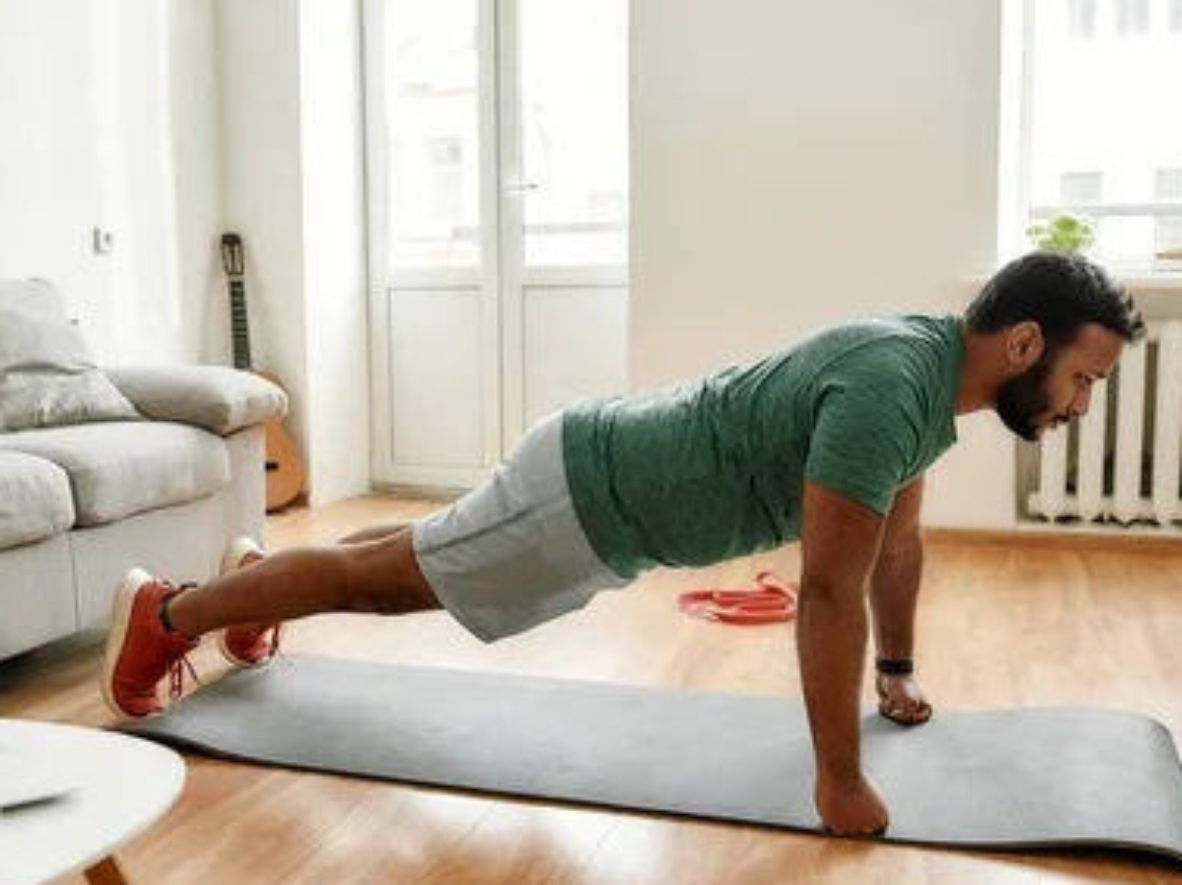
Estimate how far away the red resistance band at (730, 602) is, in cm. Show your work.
Edge pixels: (679, 608), (794, 589)
Real size ≈ 26.4 cm
Size in pixels = sqrt((794 - 679)^2 + (608 - 589)^2) = 117 px
Focal length ≈ 1530 px
Depth = focal length * real size / size in pixels = 1530 * 26.4 / 117 = 345.2 cm
